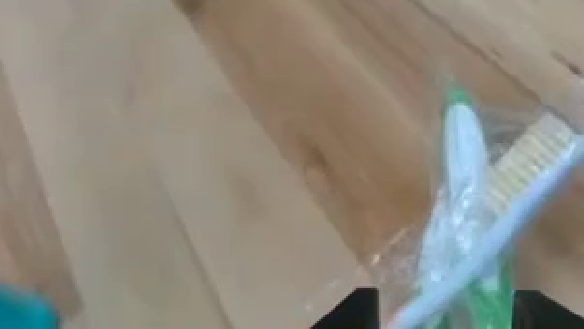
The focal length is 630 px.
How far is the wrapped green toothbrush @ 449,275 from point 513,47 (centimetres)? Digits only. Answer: 9.2
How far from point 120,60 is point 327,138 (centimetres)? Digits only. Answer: 12.3
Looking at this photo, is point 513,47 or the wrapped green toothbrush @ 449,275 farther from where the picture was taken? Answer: point 513,47
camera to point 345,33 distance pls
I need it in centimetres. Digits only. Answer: 25.0
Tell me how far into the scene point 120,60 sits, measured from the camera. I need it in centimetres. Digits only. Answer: 30.1
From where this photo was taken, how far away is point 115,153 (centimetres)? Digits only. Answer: 26.7
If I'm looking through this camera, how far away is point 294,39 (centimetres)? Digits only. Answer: 26.0
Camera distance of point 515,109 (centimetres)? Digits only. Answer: 19.7
